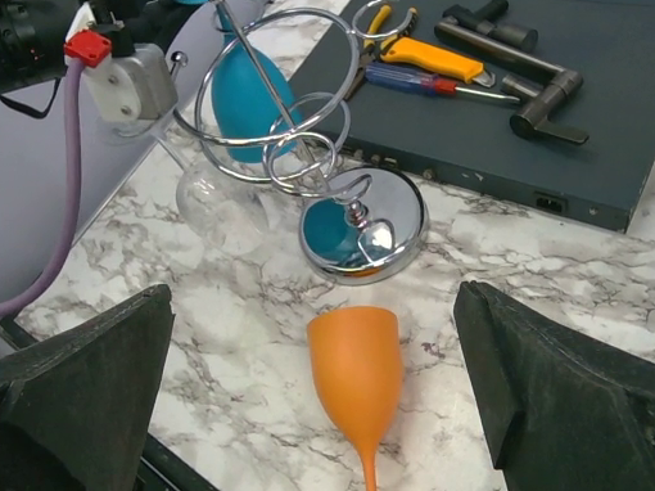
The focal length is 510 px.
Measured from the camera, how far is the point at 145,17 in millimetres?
355

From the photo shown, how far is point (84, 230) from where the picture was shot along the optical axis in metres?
0.735

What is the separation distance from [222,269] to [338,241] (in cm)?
15.2

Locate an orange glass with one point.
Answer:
(358,395)

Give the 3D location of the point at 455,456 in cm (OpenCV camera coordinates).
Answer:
(10.8, 17.8, 42.5)

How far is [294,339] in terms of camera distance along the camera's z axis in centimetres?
52.8

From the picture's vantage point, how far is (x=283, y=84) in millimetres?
472

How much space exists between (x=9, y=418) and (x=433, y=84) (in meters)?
0.553

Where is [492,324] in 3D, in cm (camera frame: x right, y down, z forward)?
(4.0, 1.9, 12.3)

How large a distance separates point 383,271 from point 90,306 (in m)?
0.386

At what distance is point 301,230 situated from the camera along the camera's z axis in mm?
564

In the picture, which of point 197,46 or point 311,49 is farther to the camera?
point 197,46

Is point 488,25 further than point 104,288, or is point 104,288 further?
point 104,288

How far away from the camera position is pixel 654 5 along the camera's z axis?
0.536 meters

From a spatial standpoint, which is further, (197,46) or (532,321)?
(197,46)

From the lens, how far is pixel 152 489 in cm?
50.1

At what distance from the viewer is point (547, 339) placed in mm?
97

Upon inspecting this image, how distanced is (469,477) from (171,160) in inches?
22.45
